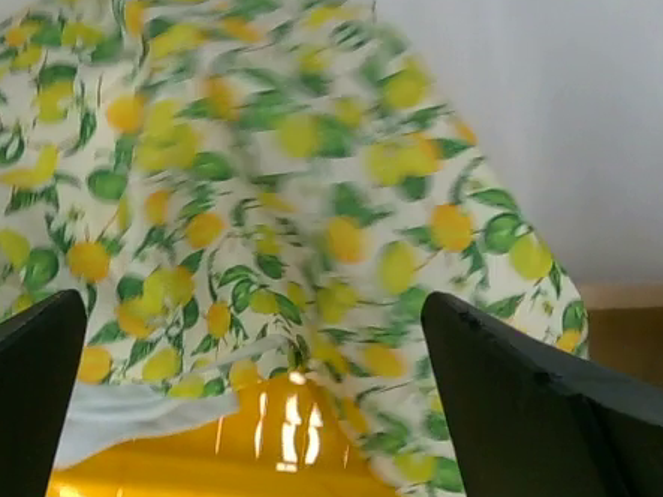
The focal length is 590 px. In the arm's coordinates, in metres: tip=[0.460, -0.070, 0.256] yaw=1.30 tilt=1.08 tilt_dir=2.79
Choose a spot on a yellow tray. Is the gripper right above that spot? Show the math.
Yellow tray: at (274, 461)
Going straight down, the gripper lands at: (212, 334)
Error right in the image: about 0.044 m
Error up in the image: about -0.076 m
Image right, in the arm's axes = (cos(yaw), sin(yaw)) = (cos(1.30), sin(1.30)) = (0.267, 0.964)
Image up, in the arm's axes = (-sin(yaw), cos(yaw)) = (-0.964, 0.267)
Move = error right * image right + error up * image up = 0.044 * (0.267, 0.964) + (-0.076) * (-0.964, 0.267) = (0.085, 0.022) m
Goal = tip + move = (0.460, -0.070) + (0.085, 0.022) = (0.545, -0.048) m
Length of the move = sqrt(0.085^2 + 0.022^2) = 0.088 m
Lined up (within 0.02 m)? 0.088 >= 0.02, so no
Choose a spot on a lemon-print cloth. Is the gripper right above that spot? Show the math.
Lemon-print cloth: at (195, 139)
Going straight down, the gripper lands at: (212, 334)
Error right in the image: about -0.015 m
Error up in the image: about 0.099 m
Image right, in the arm's axes = (cos(yaw), sin(yaw)) = (cos(1.30), sin(1.30)) = (0.267, 0.964)
Image up, in the arm's axes = (-sin(yaw), cos(yaw)) = (-0.964, 0.267)
Move = error right * image right + error up * image up = -0.015 * (0.267, 0.964) + 0.099 * (-0.964, 0.267) = (-0.099, 0.012) m
Goal = tip + move = (0.460, -0.070) + (-0.099, 0.012) = (0.361, -0.058) m
Length of the move = sqrt((-0.099)^2 + 0.012^2) = 0.100 m
Lined up (within 0.02 m)? 0.100 >= 0.02, so no
